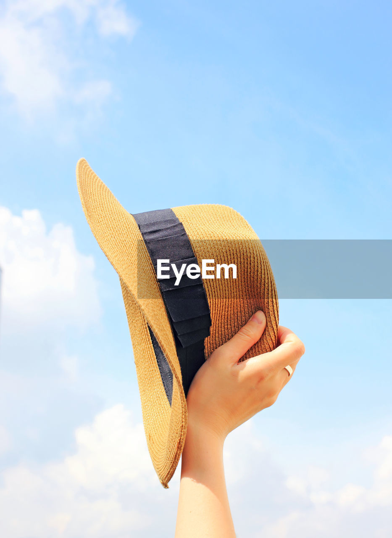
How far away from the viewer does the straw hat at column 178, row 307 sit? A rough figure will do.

It's roughly 0.61 meters from the lens.

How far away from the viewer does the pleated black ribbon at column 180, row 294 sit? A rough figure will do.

It's roughly 0.62 meters from the lens.

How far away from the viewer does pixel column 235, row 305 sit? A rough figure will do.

It's roughly 0.63 meters from the lens.

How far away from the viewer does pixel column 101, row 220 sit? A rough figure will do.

It's roughly 0.62 meters from the lens.

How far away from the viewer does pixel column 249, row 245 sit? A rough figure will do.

It's roughly 0.62 meters from the lens.

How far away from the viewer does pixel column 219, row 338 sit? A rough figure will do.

It's roughly 0.64 meters from the lens.

